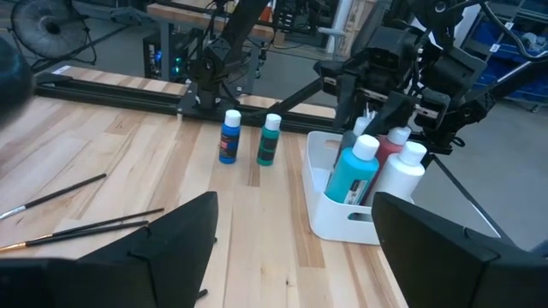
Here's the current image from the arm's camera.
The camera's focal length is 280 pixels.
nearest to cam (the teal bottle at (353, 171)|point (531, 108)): the teal bottle at (353, 171)
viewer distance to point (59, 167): 43.5 centimeters
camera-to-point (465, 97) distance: 65.0 centimeters
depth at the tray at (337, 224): 39.3 centimeters
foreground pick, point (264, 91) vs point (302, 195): point (302, 195)
